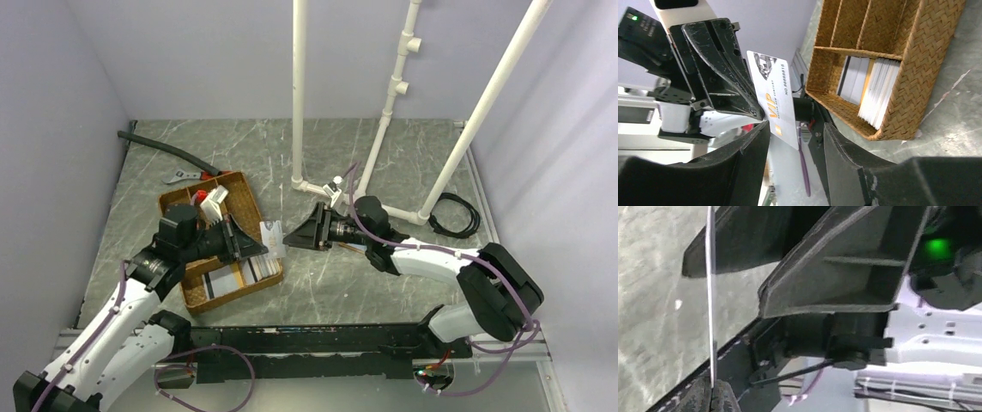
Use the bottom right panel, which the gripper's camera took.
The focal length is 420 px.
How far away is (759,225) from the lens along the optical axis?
0.214 metres

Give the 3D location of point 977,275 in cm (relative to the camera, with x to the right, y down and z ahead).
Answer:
(12.7, -2.4, 32.8)

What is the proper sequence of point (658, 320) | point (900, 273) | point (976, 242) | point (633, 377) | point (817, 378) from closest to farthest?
1. point (900, 273)
2. point (976, 242)
3. point (633, 377)
4. point (658, 320)
5. point (817, 378)

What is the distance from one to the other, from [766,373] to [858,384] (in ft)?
1.360

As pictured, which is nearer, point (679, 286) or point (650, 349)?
point (650, 349)

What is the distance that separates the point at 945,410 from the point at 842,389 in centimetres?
20.2

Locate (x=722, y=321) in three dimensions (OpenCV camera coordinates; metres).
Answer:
(-0.089, 0.014, 0.468)

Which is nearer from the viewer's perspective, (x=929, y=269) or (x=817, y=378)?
(x=929, y=269)

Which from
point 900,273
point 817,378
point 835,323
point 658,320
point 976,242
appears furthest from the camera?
point 817,378

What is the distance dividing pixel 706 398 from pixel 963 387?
81.6cm

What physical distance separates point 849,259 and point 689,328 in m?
0.264

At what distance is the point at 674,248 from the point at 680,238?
14 mm

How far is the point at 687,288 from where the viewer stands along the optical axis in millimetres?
412

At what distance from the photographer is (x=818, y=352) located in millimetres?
564

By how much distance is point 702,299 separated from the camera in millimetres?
436

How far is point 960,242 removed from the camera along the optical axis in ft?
1.010

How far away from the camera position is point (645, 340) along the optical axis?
14.13 inches

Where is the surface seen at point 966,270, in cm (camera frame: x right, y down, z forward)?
(11.5, -2.6, 31.9)

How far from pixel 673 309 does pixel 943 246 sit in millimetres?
239

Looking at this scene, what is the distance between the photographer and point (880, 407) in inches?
40.45

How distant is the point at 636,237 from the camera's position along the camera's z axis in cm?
35.1

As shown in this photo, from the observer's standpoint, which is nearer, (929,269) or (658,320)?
(929,269)

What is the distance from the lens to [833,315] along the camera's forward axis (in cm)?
55.3
